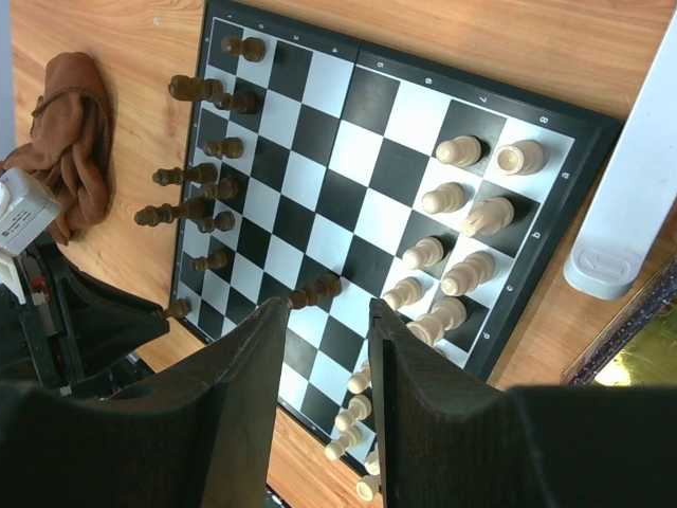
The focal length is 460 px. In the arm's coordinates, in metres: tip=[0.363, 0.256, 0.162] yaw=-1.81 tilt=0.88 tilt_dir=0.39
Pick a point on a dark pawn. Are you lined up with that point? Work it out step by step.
Dark pawn: pixel (203, 174)
Going straight down, the gripper lands at: (463, 251)
Error right in the image: about -0.201 m
Error up in the image: about 0.039 m
Image right, in the arm's axes = (cos(yaw), sin(yaw)) = (cos(-1.81), sin(-1.81)) = (-0.237, -0.972)
Image up, in the arm's axes = (-sin(yaw), cos(yaw)) = (0.972, -0.237)
Move = error right * image right + error up * image up = -0.201 * (-0.237, -0.972) + 0.039 * (0.972, -0.237) = (0.086, 0.186) m
Target = tip + move = (0.363, 0.256) + (0.086, 0.186) = (0.449, 0.442) m
Length of the move = sqrt(0.086^2 + 0.186^2) = 0.205 m
Lined up (within 0.02 m)? 0.205 >= 0.02, so no
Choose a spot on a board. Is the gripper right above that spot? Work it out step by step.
Board: pixel (362, 105)
Going straight down, the gripper lands at: (463, 251)
Error right in the image: about -0.064 m
Error up in the image: about 0.080 m
Image right, in the arm's axes = (cos(yaw), sin(yaw)) = (cos(-1.81), sin(-1.81)) = (-0.237, -0.972)
Image up, in the arm's axes = (-sin(yaw), cos(yaw)) = (0.972, -0.237)
Move = error right * image right + error up * image up = -0.064 * (-0.237, -0.972) + 0.080 * (0.972, -0.237) = (0.093, 0.043) m
Target = tip + move = (0.363, 0.256) + (0.093, 0.043) = (0.456, 0.299) m
Length of the move = sqrt(0.093^2 + 0.043^2) = 0.102 m
Lined up (within 0.02 m)? 0.102 >= 0.02, so no
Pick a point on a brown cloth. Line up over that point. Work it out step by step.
Brown cloth: pixel (62, 156)
Going straight down, the gripper lands at: (463, 251)
Error right in the image: about -0.427 m
Error up in the image: about 0.053 m
Image right, in the arm's axes = (cos(yaw), sin(yaw)) = (cos(-1.81), sin(-1.81)) = (-0.237, -0.972)
Image up, in the arm's axes = (-sin(yaw), cos(yaw)) = (0.972, -0.237)
Move = error right * image right + error up * image up = -0.427 * (-0.237, -0.972) + 0.053 * (0.972, -0.237) = (0.153, 0.402) m
Target = tip + move = (0.363, 0.256) + (0.153, 0.402) = (0.516, 0.658) m
Length of the move = sqrt(0.153^2 + 0.402^2) = 0.430 m
Lined up before moving (within 0.02 m)? 0.430 >= 0.02, so no
